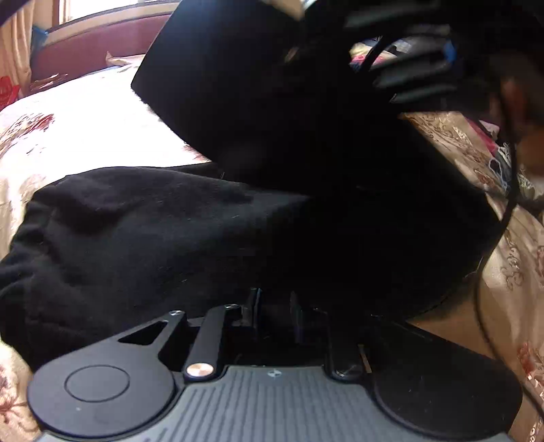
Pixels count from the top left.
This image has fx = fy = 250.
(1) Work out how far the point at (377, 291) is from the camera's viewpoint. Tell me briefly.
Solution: Roughly 6.6 inches from the viewpoint.
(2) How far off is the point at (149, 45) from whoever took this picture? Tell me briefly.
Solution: It's roughly 49.5 inches from the lens.
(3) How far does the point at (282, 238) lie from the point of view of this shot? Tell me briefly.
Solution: I'd say 7.0 inches.
